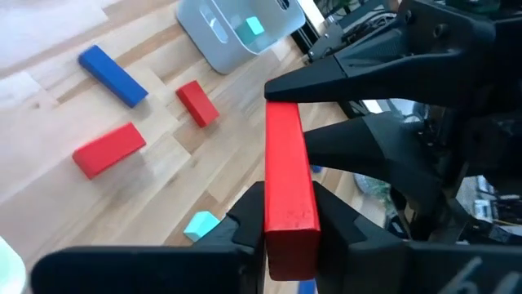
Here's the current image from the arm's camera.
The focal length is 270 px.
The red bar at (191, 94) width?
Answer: Maybe 3.2 centimetres.
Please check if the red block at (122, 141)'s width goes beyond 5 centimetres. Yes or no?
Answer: No.
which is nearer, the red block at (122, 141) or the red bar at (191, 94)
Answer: The closer one is the red block.
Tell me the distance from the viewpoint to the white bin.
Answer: 35.5 centimetres or so.
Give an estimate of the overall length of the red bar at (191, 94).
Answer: 6.0 centimetres or so.
